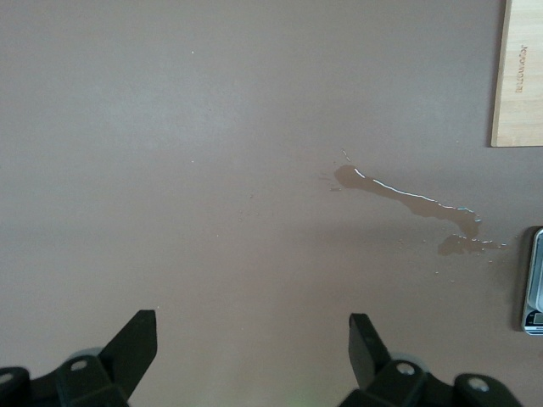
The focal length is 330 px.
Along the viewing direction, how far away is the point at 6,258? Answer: approx. 24.0in
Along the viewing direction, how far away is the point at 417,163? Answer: approx. 22.0in
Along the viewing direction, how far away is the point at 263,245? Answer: approx. 23.4in
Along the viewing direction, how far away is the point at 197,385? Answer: approx. 25.7in
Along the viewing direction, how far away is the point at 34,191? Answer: approx. 22.9in
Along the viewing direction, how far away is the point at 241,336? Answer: approx. 24.8in
